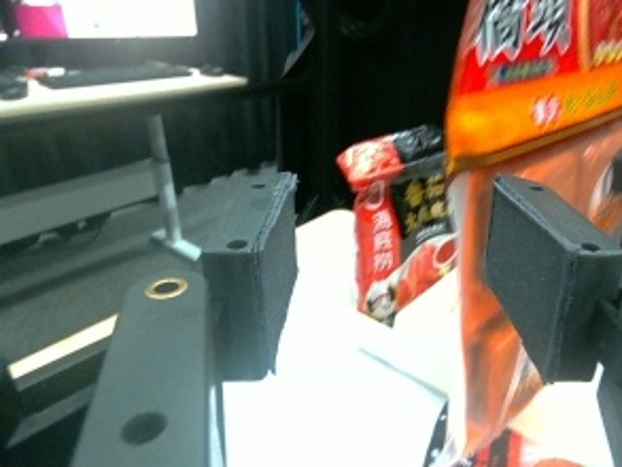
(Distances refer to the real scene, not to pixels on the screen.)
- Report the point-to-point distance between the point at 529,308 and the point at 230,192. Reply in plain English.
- Somewhere around 2.60 m.
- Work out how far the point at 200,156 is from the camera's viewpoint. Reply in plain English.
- Approximately 2.59 m.
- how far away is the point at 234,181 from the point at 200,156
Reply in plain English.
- I get 0.26 m.
